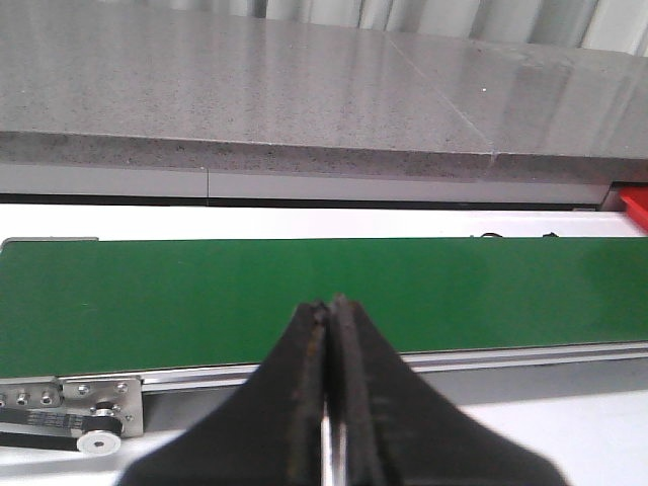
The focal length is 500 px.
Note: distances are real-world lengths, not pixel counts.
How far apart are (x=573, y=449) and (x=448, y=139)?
0.41 meters

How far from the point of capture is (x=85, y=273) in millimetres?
417

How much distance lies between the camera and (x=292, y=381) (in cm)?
8.1

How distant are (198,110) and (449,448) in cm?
64.9

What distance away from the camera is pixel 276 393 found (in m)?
0.08

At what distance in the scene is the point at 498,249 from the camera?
51.6cm

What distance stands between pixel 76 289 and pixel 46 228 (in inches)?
8.23

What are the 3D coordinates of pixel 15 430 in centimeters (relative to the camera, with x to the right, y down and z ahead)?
(-20.6, 14.0, 33.3)

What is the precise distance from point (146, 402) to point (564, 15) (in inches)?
53.33

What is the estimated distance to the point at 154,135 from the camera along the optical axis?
58.3 centimetres

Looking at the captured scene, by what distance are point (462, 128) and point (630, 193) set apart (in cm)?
27.9

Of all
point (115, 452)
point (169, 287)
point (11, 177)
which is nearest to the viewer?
point (115, 452)

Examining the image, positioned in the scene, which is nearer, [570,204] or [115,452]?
[115,452]

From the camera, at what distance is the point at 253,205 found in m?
0.67

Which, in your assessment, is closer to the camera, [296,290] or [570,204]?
[296,290]

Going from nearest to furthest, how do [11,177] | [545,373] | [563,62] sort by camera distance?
[545,373], [11,177], [563,62]

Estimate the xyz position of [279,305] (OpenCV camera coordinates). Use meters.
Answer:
(-0.038, 0.071, 0.414)

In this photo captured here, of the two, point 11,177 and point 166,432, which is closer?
point 166,432

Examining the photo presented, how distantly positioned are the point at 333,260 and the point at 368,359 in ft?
1.25

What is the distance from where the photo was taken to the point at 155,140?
581 millimetres

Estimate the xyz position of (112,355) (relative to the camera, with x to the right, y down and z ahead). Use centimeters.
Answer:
(-15.0, 9.5, 35.3)

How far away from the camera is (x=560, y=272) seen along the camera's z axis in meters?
0.50

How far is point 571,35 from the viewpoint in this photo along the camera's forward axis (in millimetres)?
1321
